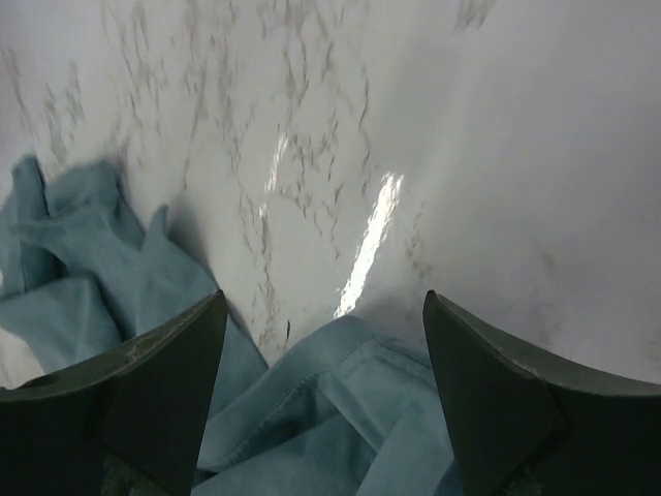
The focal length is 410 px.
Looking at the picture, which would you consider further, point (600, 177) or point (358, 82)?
point (358, 82)

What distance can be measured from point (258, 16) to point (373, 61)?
0.079m

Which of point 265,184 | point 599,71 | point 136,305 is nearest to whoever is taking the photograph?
point 599,71

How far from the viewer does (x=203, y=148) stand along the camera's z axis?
0.262 meters

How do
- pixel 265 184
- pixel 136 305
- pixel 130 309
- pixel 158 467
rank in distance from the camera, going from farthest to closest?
pixel 130 309
pixel 136 305
pixel 265 184
pixel 158 467

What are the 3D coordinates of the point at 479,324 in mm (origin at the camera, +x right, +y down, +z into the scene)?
(42, 21, 111)

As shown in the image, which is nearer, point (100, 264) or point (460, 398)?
point (460, 398)

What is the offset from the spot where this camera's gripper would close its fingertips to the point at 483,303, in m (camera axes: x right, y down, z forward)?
(0.073, 0.004, 0.035)

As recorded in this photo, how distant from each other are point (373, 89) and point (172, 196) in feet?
0.542

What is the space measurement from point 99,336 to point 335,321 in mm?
226

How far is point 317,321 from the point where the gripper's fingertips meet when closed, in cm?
8.9

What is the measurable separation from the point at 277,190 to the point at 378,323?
0.095m

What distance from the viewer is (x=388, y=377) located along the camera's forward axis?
0.590 feet

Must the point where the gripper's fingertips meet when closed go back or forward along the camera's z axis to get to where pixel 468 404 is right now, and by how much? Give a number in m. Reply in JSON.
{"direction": "back", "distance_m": 0.045}

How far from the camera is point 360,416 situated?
0.210 metres

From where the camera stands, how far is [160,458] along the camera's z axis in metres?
0.092

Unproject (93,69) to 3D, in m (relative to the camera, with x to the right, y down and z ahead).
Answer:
(-0.185, -0.140, 0.313)

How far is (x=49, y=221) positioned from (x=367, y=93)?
0.285 metres

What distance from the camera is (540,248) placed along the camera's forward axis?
0.168 meters

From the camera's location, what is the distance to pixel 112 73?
11.88 inches

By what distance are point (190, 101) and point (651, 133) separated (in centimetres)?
24.4

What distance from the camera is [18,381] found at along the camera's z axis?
493 millimetres

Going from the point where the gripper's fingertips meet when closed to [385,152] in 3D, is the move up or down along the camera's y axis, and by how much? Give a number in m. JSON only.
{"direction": "up", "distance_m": 0.068}

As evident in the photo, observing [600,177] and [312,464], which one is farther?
[312,464]

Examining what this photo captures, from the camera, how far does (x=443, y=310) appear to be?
0.418 feet

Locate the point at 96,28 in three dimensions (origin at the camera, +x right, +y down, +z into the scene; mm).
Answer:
(-176, -167, 303)

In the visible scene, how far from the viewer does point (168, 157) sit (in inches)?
11.09
